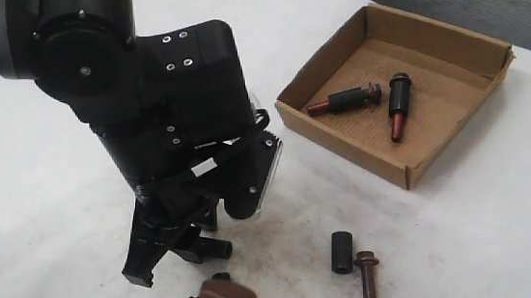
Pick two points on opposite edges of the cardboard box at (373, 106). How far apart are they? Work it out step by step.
Physical span ≈ 15.9 cm
Edge pixels: (336, 152), (444, 23)
Apparent span = √((444 − 336)² + (152 − 23)²) = 168 px
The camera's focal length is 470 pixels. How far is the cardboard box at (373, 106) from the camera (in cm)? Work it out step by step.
Depth = focal length × physical span ÷ apparent span = 470 × 15.9 ÷ 168 = 44.5 cm
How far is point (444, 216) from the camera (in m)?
0.410
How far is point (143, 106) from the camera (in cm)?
29.5
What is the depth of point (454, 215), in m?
0.408
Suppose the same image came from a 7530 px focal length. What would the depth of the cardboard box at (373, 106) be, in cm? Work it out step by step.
Depth = focal length × physical span ÷ apparent span = 7530 × 15.9 ÷ 168 = 712.7 cm
